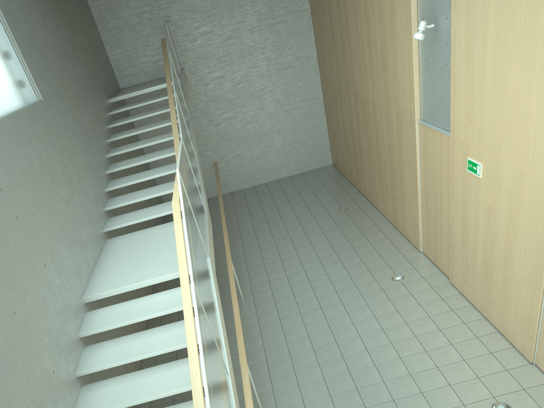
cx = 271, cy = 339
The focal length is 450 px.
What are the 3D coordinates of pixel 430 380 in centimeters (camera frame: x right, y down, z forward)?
(180, 47, 513)

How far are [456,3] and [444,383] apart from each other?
3.92m

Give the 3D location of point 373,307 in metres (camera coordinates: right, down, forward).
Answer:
(1.46, -0.46, 6.52)

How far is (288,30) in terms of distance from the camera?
1040 cm

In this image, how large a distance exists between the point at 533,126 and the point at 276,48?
28.1 ft

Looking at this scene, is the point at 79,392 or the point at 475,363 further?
the point at 475,363

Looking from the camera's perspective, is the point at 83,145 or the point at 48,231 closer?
the point at 48,231

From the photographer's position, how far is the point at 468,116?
489 centimetres

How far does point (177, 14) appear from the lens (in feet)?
32.7

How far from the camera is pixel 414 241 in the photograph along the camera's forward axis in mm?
7573

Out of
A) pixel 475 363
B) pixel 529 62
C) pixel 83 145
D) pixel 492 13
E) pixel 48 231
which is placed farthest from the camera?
pixel 83 145

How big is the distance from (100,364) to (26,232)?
145cm

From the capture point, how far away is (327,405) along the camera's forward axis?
5.18 m

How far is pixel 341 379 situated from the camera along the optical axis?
548 cm

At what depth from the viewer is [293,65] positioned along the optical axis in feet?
35.5

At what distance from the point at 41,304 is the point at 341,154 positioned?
8.75 metres

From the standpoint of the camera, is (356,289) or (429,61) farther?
(356,289)

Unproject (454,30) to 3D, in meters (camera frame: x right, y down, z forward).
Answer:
(1.91, -3.23, 4.72)

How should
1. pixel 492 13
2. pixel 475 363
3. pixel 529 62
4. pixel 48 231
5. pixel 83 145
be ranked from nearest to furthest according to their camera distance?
pixel 529 62 < pixel 492 13 < pixel 48 231 < pixel 475 363 < pixel 83 145

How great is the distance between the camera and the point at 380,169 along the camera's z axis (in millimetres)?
8334

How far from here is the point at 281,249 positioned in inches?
343

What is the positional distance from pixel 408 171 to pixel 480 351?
3263mm

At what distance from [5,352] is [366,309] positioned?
4.60m
